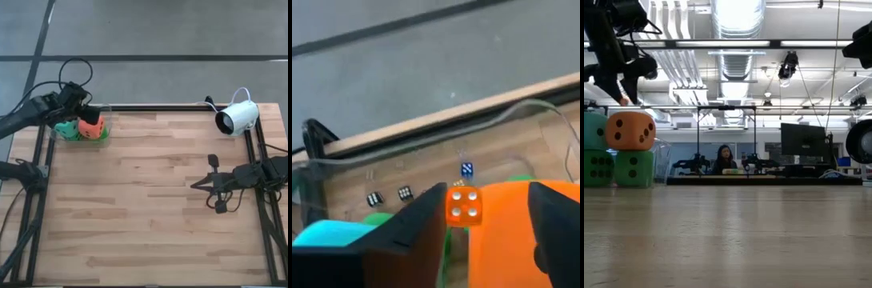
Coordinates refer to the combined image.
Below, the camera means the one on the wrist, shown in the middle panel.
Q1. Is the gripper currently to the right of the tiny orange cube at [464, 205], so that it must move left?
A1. Yes

